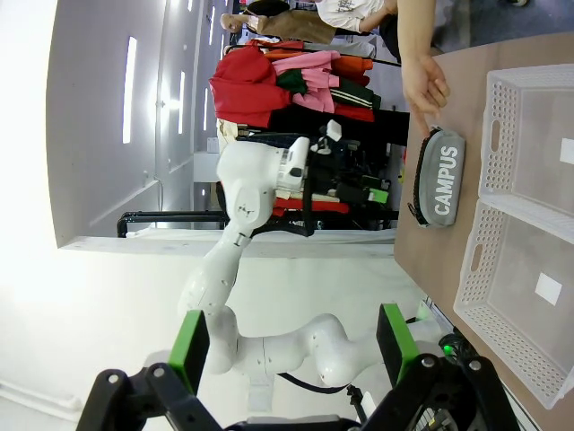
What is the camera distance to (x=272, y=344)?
838mm

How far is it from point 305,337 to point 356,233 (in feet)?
5.254

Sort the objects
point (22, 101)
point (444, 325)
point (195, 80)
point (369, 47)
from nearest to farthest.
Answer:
1. point (444, 325)
2. point (22, 101)
3. point (369, 47)
4. point (195, 80)

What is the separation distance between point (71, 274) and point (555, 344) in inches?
89.27

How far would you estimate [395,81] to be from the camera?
99.78 inches

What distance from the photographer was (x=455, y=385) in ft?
0.284

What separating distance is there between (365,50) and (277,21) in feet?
3.001

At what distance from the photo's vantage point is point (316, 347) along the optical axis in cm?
84.3

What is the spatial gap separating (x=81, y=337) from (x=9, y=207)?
1016 mm

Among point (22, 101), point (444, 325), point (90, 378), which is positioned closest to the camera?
point (444, 325)

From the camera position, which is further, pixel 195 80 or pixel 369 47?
pixel 195 80

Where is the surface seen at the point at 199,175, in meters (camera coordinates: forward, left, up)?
(5.351, 1.498, 0.779)

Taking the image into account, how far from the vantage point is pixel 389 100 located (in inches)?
105.86

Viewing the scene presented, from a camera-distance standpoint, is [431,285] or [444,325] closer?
[431,285]

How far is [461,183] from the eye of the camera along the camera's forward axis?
2.072 feet

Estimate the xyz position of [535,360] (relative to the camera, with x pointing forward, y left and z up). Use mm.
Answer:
(358, -376, -210)

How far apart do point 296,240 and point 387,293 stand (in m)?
0.707

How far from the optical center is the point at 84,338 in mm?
1868

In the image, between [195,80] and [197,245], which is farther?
[195,80]

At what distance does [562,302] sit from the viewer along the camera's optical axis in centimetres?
34.4

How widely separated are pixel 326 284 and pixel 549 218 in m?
1.676

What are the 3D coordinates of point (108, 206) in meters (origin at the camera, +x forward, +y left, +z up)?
(2.397, 1.477, 0.120)

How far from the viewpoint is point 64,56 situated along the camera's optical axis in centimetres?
151.0
